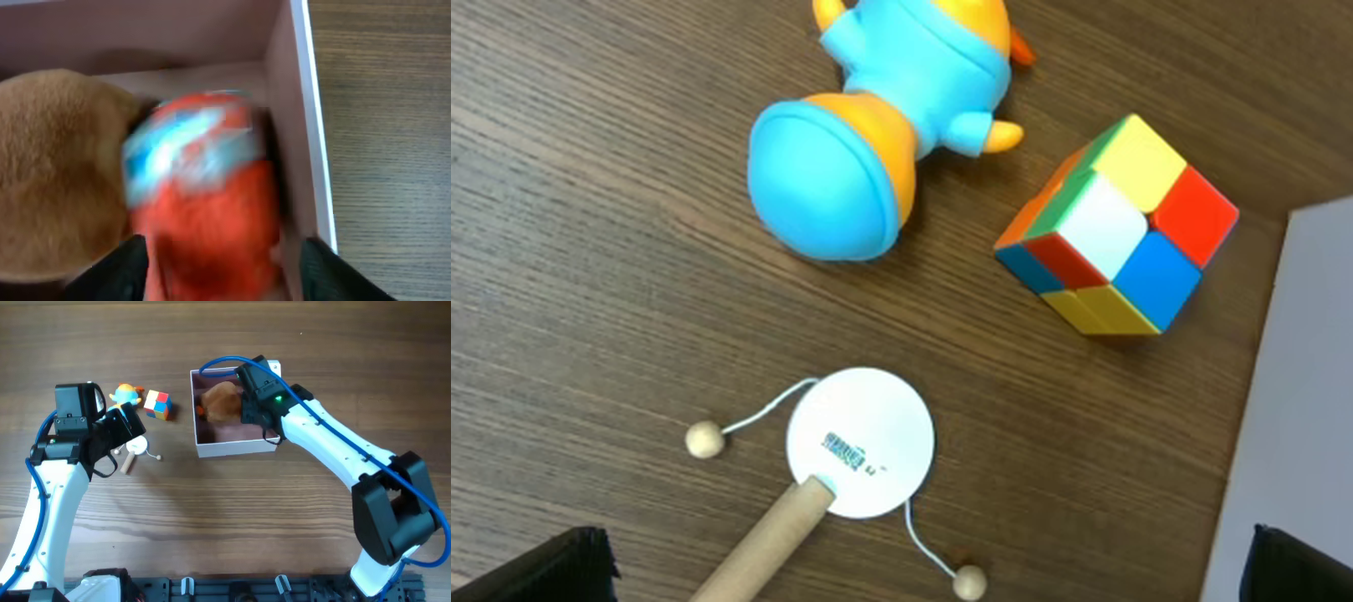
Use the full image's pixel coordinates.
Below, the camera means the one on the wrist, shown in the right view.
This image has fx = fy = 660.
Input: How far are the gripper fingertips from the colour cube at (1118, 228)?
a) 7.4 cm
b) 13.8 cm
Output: b
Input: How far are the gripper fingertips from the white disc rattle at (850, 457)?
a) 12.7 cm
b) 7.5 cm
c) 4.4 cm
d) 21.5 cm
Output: a
